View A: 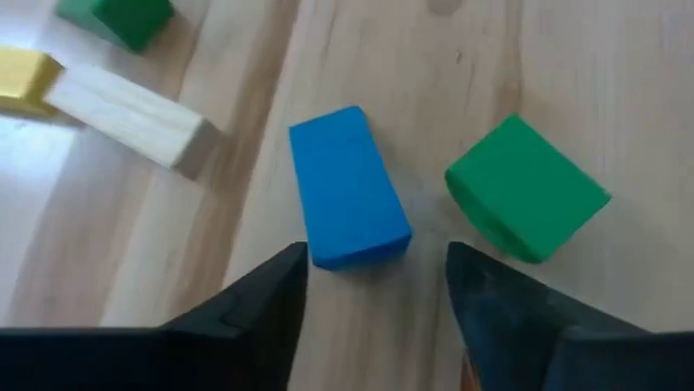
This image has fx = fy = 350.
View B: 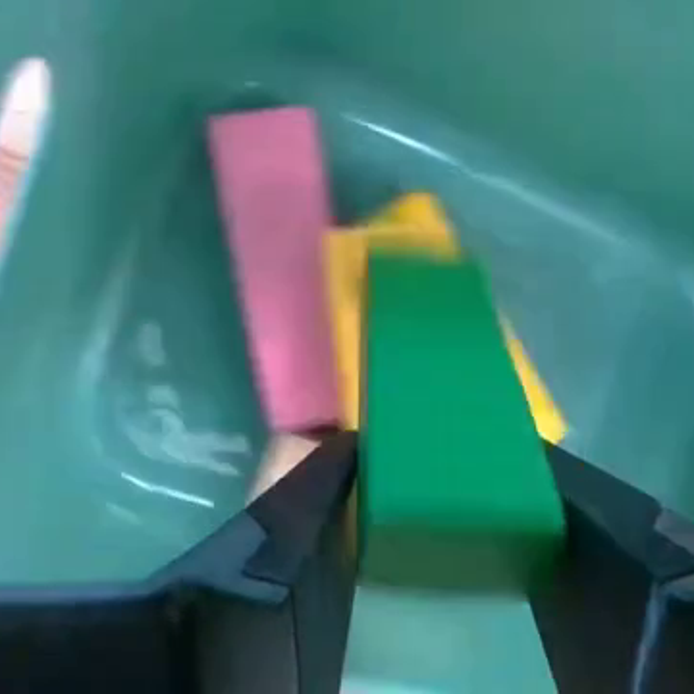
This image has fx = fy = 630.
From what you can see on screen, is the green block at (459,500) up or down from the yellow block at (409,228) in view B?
Down.
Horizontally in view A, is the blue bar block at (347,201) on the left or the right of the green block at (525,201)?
Left.
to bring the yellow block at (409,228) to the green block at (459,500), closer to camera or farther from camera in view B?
Closer.
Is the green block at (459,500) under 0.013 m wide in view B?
No.
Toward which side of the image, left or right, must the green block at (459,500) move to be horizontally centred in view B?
Left.
